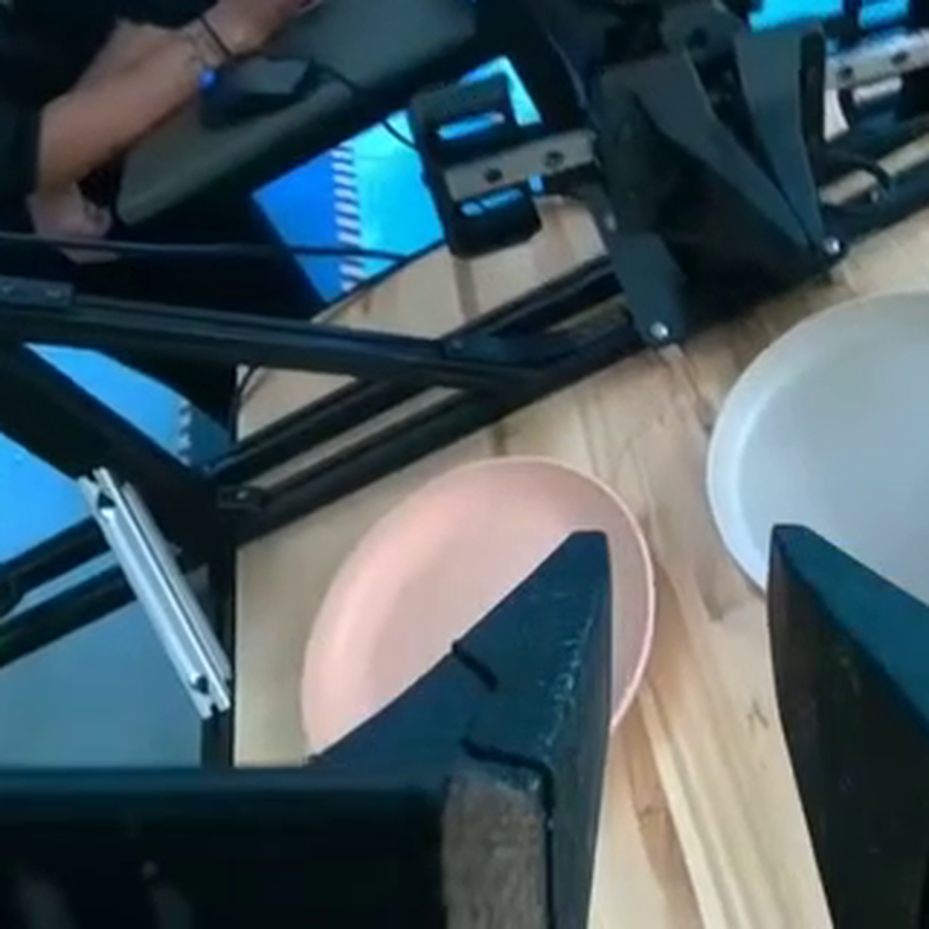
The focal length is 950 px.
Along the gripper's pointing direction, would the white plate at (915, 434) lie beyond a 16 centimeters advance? Yep
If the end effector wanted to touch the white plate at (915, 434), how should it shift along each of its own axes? 14.3 centimeters right / 11.8 centimeters down / 33.3 centimeters forward
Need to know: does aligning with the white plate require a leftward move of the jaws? Nope
